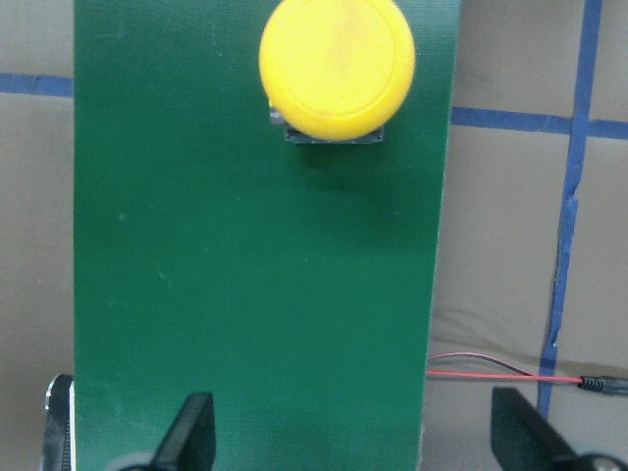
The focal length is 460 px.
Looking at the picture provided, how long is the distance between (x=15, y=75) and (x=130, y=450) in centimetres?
20.1

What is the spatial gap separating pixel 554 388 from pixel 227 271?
0.727 feet

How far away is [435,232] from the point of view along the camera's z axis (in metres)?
0.19

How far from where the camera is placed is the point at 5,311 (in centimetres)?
25.8

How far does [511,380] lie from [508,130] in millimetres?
150

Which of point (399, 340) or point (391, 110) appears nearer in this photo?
point (391, 110)

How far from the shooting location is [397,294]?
19.0 cm

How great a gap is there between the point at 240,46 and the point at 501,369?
0.766 ft

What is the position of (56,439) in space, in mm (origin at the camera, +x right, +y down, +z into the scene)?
(-124, 97, 216)

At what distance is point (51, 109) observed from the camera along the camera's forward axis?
24.5 cm

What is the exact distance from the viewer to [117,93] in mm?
174

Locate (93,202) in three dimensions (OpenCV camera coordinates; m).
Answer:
(-0.087, -0.013, 0.179)

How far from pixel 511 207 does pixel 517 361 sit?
0.09 m

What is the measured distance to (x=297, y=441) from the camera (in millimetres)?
199

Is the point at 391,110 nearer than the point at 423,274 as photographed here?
Yes

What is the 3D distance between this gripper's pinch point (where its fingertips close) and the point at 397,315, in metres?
0.05

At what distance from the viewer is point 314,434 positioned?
19.9 cm

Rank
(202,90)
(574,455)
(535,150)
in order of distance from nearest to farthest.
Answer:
(574,455) < (202,90) < (535,150)

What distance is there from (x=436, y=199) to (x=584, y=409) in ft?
0.65

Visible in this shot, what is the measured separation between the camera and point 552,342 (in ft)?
0.91

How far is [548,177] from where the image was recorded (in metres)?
0.26

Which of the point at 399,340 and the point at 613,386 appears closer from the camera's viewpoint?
the point at 399,340

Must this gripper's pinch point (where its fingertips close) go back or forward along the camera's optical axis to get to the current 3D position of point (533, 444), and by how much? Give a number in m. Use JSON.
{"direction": "back", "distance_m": 0.044}

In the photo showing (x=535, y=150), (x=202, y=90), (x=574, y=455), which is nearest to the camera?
(x=574, y=455)

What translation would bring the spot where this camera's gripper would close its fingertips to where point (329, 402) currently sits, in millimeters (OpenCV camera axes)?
(-6, 14, 37)

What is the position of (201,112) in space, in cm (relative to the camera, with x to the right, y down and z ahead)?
(-4.5, -4.8, 17.8)

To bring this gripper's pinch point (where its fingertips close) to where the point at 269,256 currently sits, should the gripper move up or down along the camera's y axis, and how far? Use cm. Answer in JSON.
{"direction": "up", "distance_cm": 4.9}
